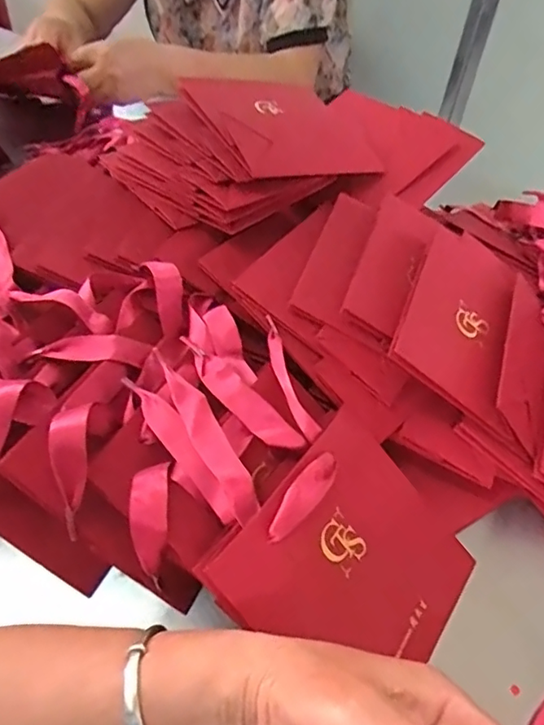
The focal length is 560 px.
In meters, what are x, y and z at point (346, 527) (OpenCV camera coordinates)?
(0.043, 0.095, 0.321)

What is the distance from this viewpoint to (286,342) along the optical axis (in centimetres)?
37.8

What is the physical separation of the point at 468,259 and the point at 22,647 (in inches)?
15.46

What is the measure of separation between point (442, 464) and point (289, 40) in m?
0.832

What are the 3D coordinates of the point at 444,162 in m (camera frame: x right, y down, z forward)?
(0.158, -0.183, 0.508)

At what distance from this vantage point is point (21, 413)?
313 millimetres

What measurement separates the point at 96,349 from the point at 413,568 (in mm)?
238

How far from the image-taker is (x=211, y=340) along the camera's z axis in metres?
0.374

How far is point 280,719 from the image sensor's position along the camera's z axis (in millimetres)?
220

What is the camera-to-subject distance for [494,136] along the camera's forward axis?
120.7 cm

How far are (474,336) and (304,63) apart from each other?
772mm

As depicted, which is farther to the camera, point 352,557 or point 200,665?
point 352,557

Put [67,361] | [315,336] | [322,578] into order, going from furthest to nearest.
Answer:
1. [315,336]
2. [67,361]
3. [322,578]

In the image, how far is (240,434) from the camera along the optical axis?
333 millimetres

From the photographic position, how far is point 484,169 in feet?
4.010

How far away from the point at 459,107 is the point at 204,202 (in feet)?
3.688

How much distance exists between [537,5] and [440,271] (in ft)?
3.268

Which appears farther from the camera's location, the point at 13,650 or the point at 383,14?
the point at 383,14

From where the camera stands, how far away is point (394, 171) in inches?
19.74

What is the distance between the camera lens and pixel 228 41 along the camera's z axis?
108.4 cm

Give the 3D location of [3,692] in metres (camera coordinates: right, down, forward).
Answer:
(-0.121, 0.148, 0.250)

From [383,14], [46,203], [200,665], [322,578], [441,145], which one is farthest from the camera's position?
[383,14]
